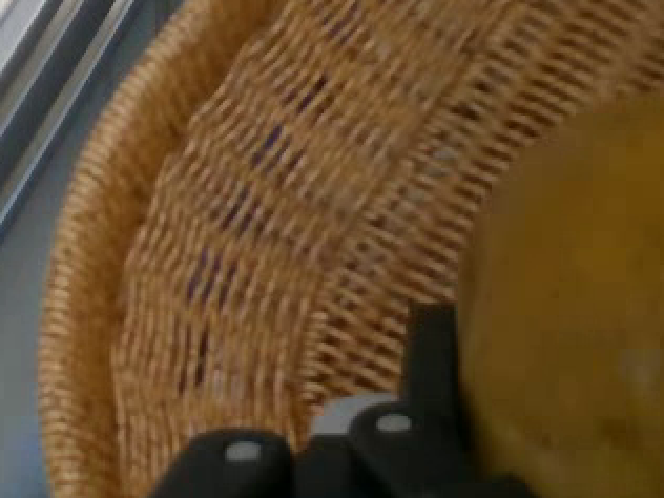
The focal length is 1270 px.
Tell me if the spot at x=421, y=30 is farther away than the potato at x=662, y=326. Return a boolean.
true
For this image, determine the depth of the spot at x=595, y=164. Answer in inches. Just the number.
6.2
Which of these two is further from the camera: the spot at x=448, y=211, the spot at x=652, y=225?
spot at x=448, y=211
